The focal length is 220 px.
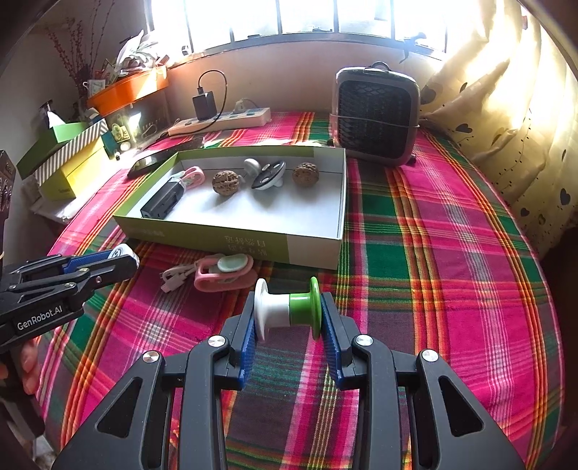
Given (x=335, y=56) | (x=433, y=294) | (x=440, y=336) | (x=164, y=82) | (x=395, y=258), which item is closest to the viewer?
(x=440, y=336)

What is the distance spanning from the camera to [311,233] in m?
0.198

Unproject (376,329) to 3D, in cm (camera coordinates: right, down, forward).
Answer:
(6.1, 5.9, 13.6)

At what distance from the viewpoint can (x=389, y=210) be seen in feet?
0.705

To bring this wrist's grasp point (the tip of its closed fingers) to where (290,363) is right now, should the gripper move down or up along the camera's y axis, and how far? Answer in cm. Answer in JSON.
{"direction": "down", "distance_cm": 4.0}

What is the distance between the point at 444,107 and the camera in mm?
327

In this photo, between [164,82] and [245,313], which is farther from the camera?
[164,82]

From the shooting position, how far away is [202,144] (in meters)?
0.356

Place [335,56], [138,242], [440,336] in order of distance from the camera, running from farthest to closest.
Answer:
[335,56] → [138,242] → [440,336]

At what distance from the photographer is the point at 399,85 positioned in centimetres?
19.0

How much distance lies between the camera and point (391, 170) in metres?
0.268

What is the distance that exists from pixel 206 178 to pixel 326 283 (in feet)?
0.720

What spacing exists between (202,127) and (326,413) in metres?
0.541

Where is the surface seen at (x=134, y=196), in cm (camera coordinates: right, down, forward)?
(-18.5, -5.7, 22.1)

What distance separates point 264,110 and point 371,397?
0.512 m

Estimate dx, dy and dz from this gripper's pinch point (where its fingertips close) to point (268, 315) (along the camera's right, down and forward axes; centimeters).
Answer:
(-1.0, -0.2, -2.9)

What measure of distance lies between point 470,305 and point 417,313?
0.057m

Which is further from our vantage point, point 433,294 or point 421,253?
point 421,253

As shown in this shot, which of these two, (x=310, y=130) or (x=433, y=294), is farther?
(x=310, y=130)

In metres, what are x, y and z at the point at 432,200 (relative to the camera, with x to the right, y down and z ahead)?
(0.175, -0.050, 0.223)

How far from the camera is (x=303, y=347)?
133 mm

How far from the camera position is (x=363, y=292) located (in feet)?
0.512

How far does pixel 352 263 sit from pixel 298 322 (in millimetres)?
89

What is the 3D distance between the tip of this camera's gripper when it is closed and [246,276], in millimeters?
49

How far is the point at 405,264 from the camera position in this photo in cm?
16.8

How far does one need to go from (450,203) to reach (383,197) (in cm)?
9.4

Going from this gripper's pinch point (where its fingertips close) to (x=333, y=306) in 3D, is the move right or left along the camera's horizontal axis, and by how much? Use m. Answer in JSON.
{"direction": "right", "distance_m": 0.021}
